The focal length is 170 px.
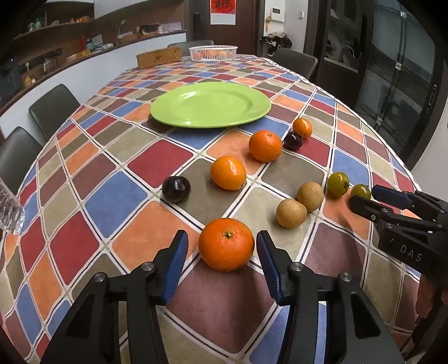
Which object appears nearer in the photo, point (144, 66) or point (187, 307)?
point (187, 307)

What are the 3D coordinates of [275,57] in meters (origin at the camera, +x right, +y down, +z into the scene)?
(0.294, -0.740, 0.721)

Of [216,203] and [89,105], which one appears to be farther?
[89,105]

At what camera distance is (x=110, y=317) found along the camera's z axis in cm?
4.7

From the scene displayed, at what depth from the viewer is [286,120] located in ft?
0.913

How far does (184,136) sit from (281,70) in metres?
0.660

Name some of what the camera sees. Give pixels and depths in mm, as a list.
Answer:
- mandarin (226,244): 111 mm
- empty green plate (210,104): 303 mm

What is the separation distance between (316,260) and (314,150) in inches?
6.52

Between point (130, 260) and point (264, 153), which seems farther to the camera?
point (264, 153)

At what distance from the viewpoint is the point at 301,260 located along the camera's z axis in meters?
0.130

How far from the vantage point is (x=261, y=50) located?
67.37 inches

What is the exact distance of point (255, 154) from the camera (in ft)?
0.634

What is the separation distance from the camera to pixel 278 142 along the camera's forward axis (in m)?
0.189

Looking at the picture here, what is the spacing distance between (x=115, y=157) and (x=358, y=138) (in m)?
0.450

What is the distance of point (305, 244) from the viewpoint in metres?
0.139

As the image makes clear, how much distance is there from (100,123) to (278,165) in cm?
38.5

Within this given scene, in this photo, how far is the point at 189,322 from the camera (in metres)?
0.099

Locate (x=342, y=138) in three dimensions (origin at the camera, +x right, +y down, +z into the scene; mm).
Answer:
(228, -99, 258)
